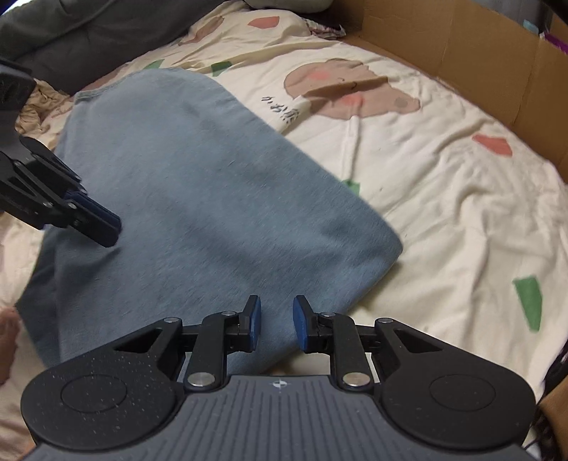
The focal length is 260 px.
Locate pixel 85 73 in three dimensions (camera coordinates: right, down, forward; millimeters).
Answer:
(-570, -495, 488)

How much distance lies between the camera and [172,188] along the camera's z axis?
0.227 metres

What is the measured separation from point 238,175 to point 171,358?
0.189m

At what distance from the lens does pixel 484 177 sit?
25.3cm

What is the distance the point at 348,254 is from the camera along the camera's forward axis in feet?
0.619

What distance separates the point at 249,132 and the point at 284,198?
0.093 metres

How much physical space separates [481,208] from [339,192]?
17.8 cm

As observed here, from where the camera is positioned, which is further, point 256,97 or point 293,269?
point 256,97

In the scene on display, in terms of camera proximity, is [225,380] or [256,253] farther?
[256,253]

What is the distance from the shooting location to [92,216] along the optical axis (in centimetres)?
17.9

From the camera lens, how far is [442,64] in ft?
1.294

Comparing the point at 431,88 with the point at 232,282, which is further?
the point at 431,88

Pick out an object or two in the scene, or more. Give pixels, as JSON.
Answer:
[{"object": "cardboard box wall", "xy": [478, 60]}, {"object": "dark grey cloth", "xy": [89, 31]}]

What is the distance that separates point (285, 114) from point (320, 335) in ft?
0.980

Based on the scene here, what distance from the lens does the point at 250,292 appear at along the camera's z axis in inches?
6.96

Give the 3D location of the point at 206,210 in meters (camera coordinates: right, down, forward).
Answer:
(-0.062, -0.026, 0.211)

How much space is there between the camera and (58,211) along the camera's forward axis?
0.156 m

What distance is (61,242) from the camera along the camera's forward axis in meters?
0.199
